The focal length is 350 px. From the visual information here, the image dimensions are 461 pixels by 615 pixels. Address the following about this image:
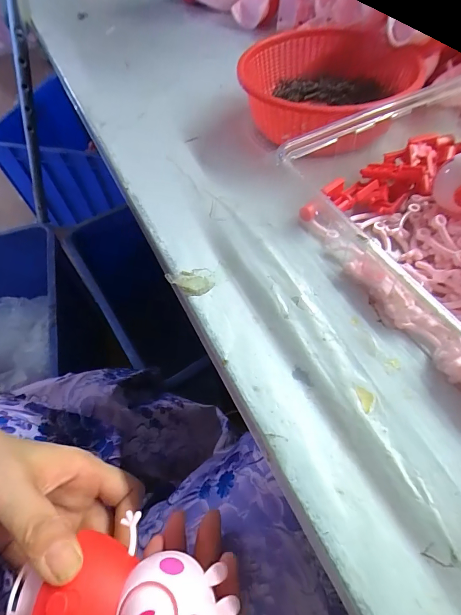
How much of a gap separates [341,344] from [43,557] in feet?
0.583

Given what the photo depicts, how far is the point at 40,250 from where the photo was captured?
0.914 metres

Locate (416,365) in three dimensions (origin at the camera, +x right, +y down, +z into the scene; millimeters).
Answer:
(95, 29, 178)

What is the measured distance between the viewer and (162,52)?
19.51 inches

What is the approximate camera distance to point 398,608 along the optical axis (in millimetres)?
127

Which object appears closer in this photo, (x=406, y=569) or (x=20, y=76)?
(x=406, y=569)

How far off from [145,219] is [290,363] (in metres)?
0.149

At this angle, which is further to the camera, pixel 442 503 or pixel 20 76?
pixel 20 76

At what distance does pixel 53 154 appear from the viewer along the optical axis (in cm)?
110.1

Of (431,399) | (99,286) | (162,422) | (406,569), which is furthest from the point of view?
(99,286)

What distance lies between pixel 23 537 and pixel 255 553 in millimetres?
120

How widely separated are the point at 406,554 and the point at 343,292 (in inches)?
4.97

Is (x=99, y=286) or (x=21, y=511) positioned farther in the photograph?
(x=99, y=286)

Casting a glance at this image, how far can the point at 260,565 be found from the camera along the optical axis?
0.635 feet

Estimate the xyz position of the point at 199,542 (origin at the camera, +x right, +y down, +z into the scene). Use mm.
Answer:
(-18, 133, 198)

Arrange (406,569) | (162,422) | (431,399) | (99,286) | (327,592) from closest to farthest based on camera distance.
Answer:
(406,569), (431,399), (327,592), (162,422), (99,286)

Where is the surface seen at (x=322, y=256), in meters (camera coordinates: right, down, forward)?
(0.058, -0.032, 0.218)

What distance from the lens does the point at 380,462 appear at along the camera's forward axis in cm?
15.3

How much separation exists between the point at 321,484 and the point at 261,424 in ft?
0.116

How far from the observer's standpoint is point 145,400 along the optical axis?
451 millimetres

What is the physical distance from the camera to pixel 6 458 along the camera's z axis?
0.639 ft

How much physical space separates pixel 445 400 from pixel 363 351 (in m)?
0.042

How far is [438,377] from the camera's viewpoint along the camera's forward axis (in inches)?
6.76
